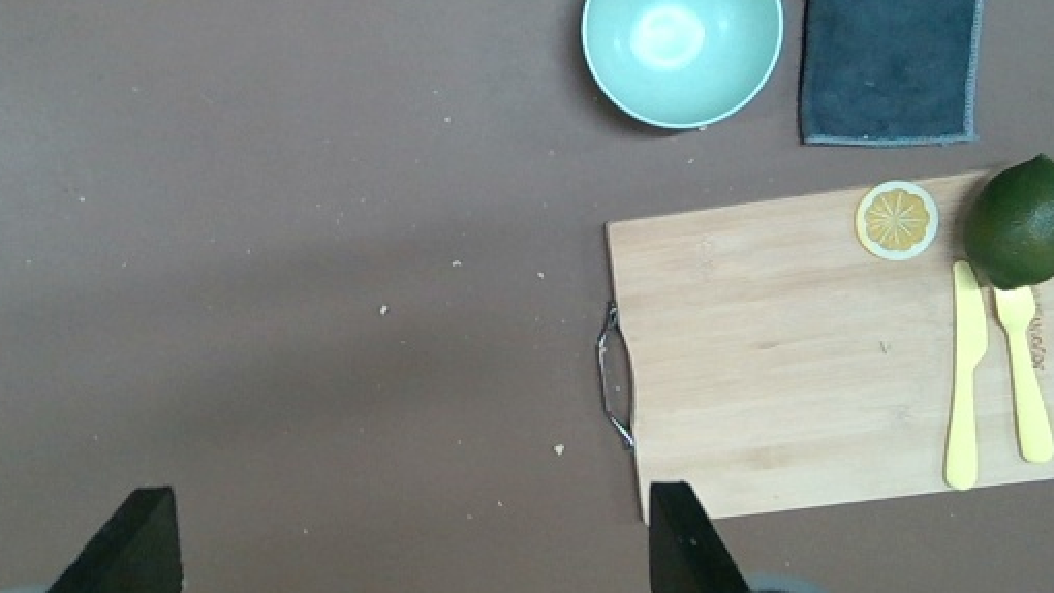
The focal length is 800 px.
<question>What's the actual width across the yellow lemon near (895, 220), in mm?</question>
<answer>Approx. 58 millimetres.</answer>
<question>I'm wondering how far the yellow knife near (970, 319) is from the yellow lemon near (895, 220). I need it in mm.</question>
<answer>Approx. 92 millimetres.</answer>
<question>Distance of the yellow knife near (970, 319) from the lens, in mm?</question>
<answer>Approx. 581 millimetres.</answer>
